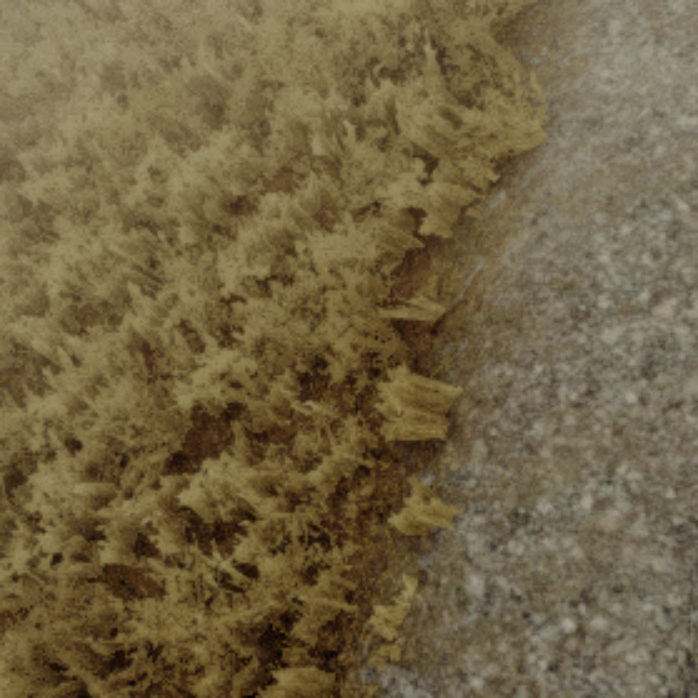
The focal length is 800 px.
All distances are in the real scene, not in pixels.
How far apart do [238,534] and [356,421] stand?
914mm

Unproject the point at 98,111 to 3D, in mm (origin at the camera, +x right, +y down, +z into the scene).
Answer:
(-1784, -1687, 5690)

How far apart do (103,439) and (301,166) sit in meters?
2.22

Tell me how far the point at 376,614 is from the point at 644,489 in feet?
4.24

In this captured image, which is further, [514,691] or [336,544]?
[336,544]

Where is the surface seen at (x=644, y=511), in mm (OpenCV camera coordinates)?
(1196, 662, 3257)

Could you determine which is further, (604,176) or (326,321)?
(326,321)

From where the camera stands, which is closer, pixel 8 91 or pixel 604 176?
pixel 604 176

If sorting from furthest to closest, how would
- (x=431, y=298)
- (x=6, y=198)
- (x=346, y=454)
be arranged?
(x=6, y=198) > (x=431, y=298) > (x=346, y=454)

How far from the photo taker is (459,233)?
4.67 m

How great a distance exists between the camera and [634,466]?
335 centimetres

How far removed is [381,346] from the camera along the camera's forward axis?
4.27 metres

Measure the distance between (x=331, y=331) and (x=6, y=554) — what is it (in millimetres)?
2362

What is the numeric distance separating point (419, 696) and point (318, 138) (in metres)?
3.48

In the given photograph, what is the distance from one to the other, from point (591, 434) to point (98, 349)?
313 centimetres

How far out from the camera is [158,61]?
6.48m

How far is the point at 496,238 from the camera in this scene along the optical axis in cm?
435

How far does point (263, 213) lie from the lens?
16.8ft

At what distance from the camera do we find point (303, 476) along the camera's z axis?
4.21 m

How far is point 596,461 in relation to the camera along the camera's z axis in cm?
341

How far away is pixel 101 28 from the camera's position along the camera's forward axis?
21.5ft

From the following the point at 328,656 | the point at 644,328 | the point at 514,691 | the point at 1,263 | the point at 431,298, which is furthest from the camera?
the point at 1,263

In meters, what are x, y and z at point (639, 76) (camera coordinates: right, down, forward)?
(1.51, -1.42, 4.21)
